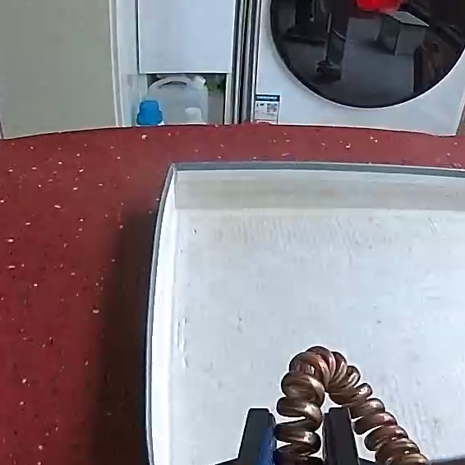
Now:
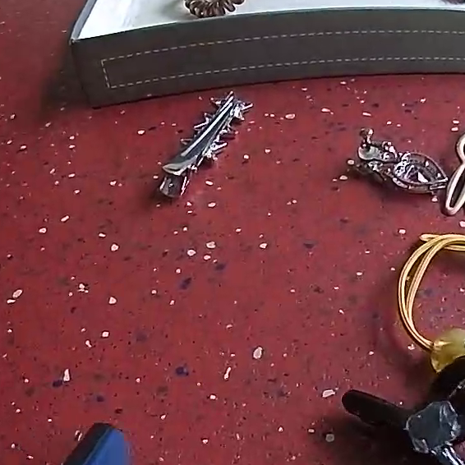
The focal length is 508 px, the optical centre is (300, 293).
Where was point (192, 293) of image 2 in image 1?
out of view
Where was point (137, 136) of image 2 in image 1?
out of view
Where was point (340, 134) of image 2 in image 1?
out of view
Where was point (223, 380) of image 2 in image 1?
out of view
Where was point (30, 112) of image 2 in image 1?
out of view
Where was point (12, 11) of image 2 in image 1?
[19, 220]
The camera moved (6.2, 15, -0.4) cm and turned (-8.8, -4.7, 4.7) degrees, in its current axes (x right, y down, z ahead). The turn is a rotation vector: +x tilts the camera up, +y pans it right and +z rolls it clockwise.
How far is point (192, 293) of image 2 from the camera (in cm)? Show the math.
Same point in image 1: out of view, so can't triangulate
Depth by eye ≈ 15.0 cm
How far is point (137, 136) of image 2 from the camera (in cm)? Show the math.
Same point in image 1: out of view, so can't triangulate
Depth by eye ≈ 19.8 cm
